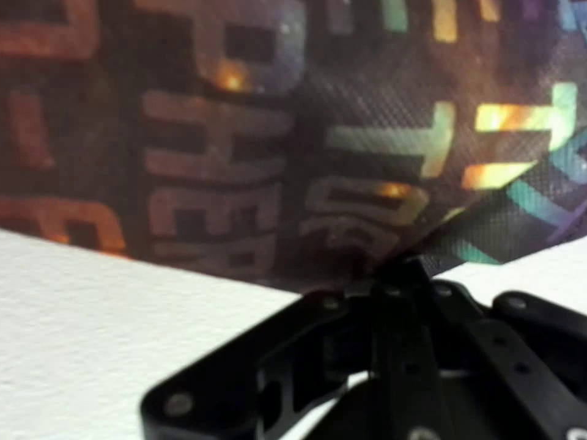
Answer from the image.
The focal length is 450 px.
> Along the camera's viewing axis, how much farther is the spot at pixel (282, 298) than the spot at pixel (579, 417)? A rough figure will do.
15 inches
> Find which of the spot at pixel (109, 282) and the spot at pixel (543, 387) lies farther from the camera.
the spot at pixel (109, 282)
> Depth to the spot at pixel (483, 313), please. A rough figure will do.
5 inches
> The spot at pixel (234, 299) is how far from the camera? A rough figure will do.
18 inches
